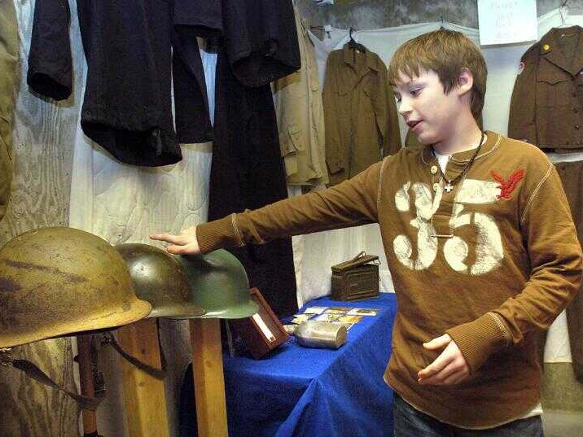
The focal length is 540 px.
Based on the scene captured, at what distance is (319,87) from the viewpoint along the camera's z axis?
3.05m

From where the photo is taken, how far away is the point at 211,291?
1.59m

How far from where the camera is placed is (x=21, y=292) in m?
1.06

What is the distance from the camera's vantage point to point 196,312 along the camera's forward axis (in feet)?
4.71

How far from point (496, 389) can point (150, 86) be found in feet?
4.19

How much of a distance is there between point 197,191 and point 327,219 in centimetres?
88

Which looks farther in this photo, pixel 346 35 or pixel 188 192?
pixel 346 35

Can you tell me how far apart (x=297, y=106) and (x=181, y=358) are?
53.0 inches

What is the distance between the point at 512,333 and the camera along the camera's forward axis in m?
1.08

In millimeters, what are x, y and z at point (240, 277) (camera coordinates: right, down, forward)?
(-156, 182, 1677)

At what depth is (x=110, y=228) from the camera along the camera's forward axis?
1806 millimetres

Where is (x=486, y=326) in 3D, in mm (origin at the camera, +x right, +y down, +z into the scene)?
(386, 214, 1076)

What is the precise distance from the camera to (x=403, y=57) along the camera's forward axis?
1349 mm

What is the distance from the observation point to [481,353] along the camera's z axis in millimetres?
1068

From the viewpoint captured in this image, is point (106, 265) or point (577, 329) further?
point (577, 329)

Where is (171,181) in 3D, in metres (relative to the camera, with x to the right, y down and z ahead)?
(-0.46, -0.14, 2.09)

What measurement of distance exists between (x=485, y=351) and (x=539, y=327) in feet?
0.44

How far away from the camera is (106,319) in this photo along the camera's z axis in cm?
110

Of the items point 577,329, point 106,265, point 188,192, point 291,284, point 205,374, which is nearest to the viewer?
point 106,265

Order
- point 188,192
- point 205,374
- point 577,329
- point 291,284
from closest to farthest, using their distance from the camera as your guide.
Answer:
point 205,374, point 188,192, point 291,284, point 577,329

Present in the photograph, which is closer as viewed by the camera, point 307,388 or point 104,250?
point 104,250

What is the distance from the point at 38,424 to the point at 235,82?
1505 mm

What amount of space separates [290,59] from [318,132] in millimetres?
679
